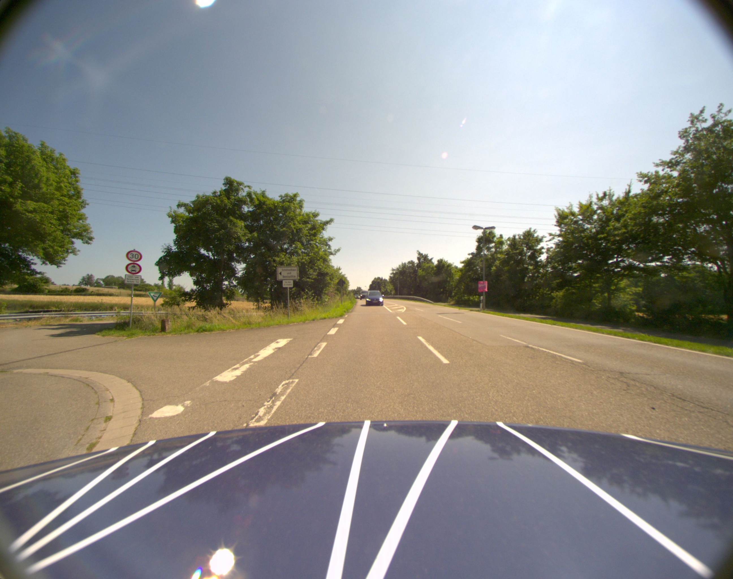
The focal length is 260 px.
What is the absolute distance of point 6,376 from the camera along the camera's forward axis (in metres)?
6.45

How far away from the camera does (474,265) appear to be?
3078 centimetres

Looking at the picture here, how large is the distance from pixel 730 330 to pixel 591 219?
34.2 feet

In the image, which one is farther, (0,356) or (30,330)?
(30,330)

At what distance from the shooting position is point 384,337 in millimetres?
8650

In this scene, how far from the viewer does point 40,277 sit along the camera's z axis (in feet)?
55.0

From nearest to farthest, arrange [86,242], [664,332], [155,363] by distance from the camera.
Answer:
[155,363] → [664,332] → [86,242]

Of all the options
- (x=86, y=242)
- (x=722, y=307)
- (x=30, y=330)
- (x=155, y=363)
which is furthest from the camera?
(x=86, y=242)

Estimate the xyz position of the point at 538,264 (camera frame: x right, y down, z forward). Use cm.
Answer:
(1463, -240, 2213)

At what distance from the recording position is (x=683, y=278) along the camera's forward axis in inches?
560

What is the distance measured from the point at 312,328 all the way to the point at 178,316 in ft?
27.4

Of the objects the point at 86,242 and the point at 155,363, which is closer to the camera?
the point at 155,363

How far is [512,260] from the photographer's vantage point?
75.5 ft

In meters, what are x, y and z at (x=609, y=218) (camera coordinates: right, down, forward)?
(14.89, -4.52, 15.87)

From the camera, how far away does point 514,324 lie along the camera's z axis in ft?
37.2

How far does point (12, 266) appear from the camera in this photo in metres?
14.9

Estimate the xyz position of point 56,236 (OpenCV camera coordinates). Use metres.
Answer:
(-16.42, -2.95, 13.59)

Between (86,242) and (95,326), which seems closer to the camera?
(95,326)

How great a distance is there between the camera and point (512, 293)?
24.6 m

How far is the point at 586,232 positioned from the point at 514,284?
7409 millimetres

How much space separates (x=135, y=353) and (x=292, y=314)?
7.03 m

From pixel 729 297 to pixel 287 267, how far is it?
21741mm

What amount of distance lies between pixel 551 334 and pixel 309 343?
325 inches
